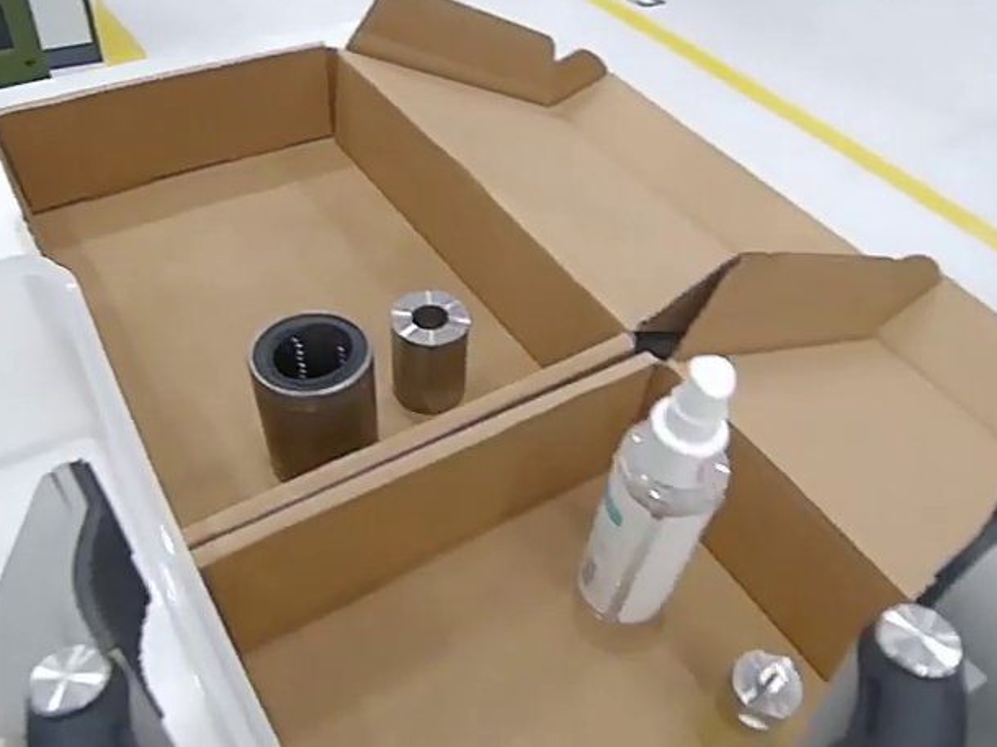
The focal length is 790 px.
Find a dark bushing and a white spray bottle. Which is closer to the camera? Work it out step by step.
Dark bushing: pixel (309, 391), depth ≈ 31.7 cm
White spray bottle: pixel (652, 514), depth ≈ 27.5 cm
Comparison: 27.5 < 31.7
Closer to the camera: white spray bottle
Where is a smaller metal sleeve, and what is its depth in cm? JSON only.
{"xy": [427, 348], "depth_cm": 37.2}
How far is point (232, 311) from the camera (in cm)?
44.1
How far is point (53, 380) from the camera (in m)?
0.353
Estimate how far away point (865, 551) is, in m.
0.297
